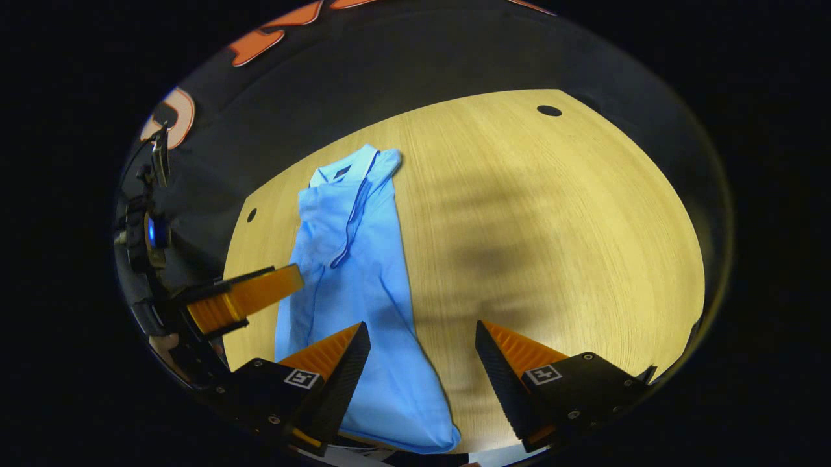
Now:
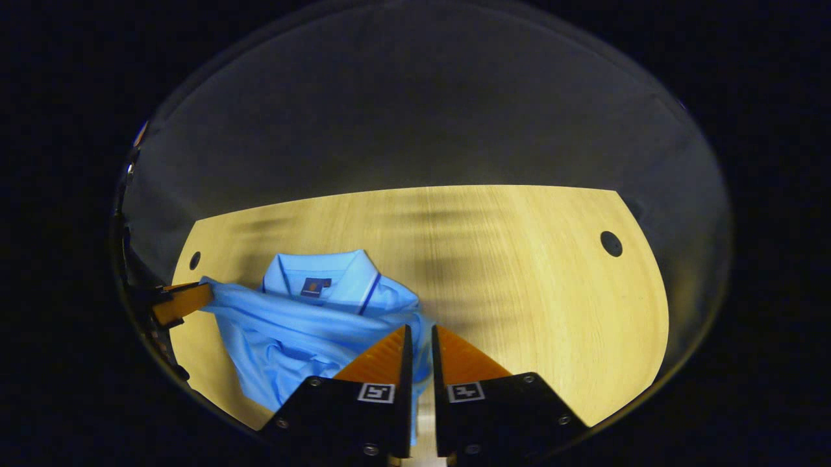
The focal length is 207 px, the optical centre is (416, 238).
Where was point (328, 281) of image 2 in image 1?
[350, 164]
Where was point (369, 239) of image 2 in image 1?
[374, 140]
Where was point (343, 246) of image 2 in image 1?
[358, 149]
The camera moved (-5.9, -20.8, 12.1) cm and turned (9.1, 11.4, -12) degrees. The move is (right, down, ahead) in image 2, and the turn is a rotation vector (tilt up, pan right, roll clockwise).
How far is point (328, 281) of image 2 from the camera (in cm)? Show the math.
Match in image 1: (350, 164)
Lens distortion: too large to triangulate
Depth ≈ 25.6 cm
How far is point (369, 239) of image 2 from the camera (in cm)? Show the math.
Match in image 1: (374, 140)
Lens distortion: too large to triangulate
Depth ≈ 30.3 cm
